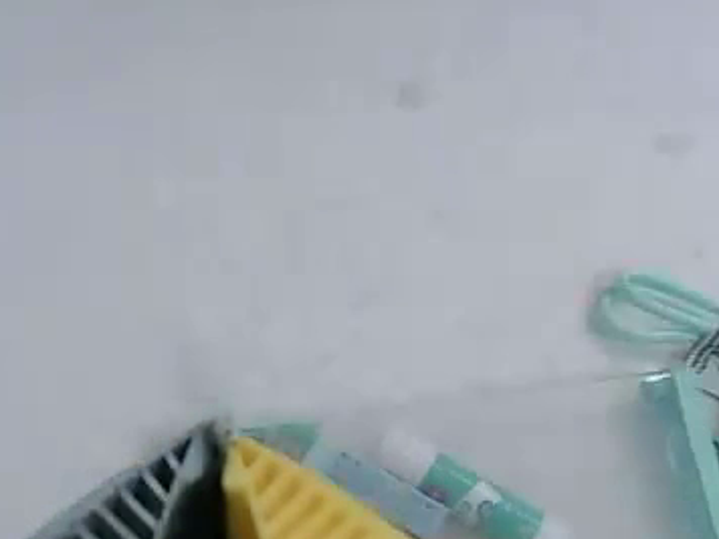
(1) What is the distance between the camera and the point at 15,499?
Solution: 36.6 cm
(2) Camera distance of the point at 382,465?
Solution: 38.6 cm
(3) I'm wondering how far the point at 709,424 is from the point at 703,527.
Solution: 4.6 cm
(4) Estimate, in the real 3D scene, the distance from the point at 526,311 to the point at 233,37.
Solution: 20.9 cm
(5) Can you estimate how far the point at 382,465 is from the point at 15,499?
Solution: 15.4 cm
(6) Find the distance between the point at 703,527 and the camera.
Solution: 38.5 cm
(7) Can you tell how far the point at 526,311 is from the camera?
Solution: 42.5 cm
